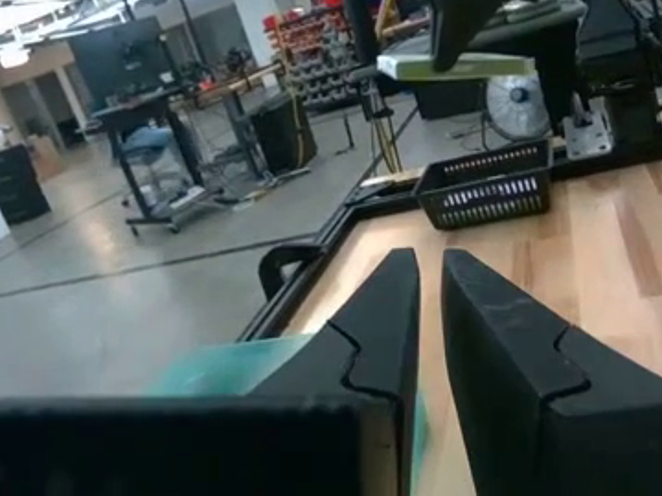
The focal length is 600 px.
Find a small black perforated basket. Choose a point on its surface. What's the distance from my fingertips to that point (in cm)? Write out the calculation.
Where the fingertips would meet: pixel (430, 275), depth ≈ 11.0 cm
Small black perforated basket: pixel (477, 190), depth ≈ 63.3 cm
Forward = object depth - fingertip depth = 63.3 - 11.0 = 52.3 cm
Right of the fingertips ≈ 9.8 cm
Down from the fingertips ≈ 0.1 cm
Straight-line distance = √(forward² + right² + down²) = √(52.3² + 9.8² + 0.1²) = 53.2 cm
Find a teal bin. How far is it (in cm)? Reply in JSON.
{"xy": [219, 370], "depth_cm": 41.2}
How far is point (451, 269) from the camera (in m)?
0.097
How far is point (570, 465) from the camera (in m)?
0.052
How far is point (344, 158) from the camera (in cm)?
452.9
